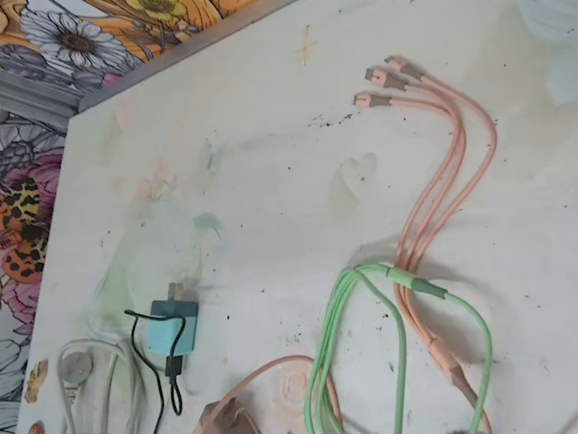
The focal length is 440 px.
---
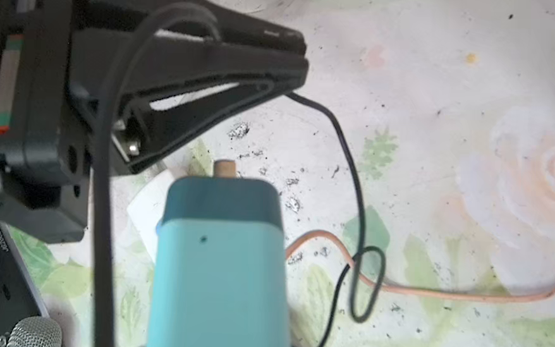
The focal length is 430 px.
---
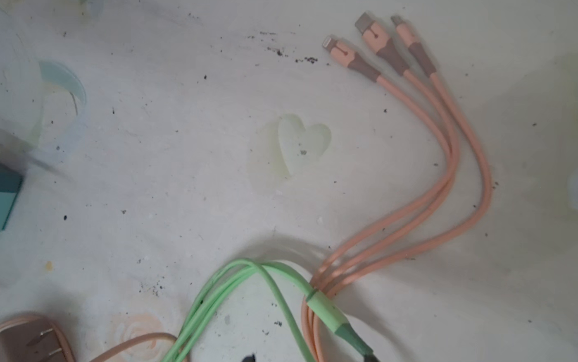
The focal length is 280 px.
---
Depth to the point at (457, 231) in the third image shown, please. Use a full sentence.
The photo places the point at (457, 231) in the third image shown at a depth of 14.0 centimetres.
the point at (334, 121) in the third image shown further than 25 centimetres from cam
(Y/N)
N
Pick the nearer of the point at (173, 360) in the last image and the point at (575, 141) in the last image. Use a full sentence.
Of the point at (575, 141) in the last image and the point at (173, 360) in the last image, the one nearer the lens is the point at (575, 141) in the last image.
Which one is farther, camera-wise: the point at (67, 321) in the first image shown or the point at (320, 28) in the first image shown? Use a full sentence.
For the point at (67, 321) in the first image shown versus the point at (320, 28) in the first image shown, the deeper object is the point at (67, 321) in the first image shown.
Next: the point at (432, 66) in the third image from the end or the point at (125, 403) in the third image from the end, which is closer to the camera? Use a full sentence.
In the comparison between the point at (432, 66) in the third image from the end and the point at (125, 403) in the third image from the end, the closer to the camera is the point at (432, 66) in the third image from the end.
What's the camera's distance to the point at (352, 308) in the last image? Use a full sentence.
The point at (352, 308) in the last image sits 14.8 centimetres from the camera.
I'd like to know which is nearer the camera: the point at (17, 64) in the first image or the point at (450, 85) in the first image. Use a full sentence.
Of the two, the point at (17, 64) in the first image and the point at (450, 85) in the first image, the one nearest the camera is the point at (450, 85) in the first image.
